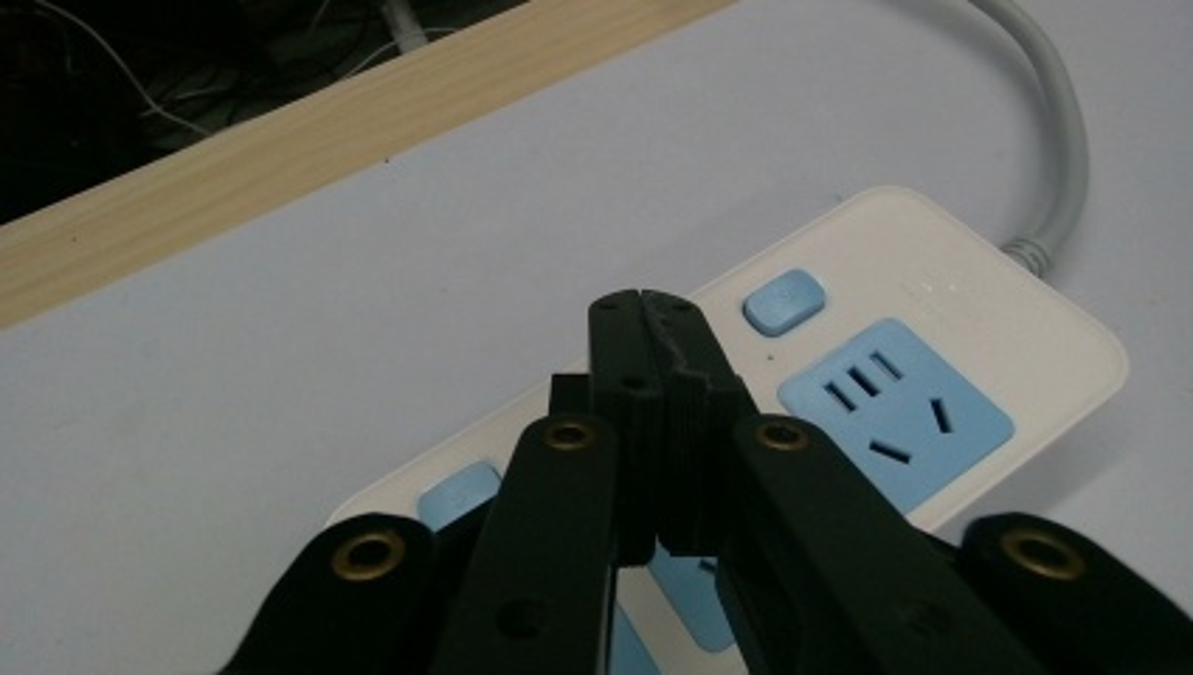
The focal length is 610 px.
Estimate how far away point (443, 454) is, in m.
0.134
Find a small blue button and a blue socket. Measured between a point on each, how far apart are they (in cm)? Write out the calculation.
Small blue button: at (780, 299), depth ≈ 14.1 cm
Blue socket: at (901, 412), depth ≈ 12.5 cm
Offset across the image ≈ 3.1 cm
Depth offset = 14.1 − 12.5 = 1.6 cm
Straight-line distance = √(offset across the image² + depth offset²) = √(3.1² + 1.6²) = 3.5 cm
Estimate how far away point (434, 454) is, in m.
0.135
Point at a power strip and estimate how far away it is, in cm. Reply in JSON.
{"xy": [972, 302], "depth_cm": 13.5}
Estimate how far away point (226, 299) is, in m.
0.209
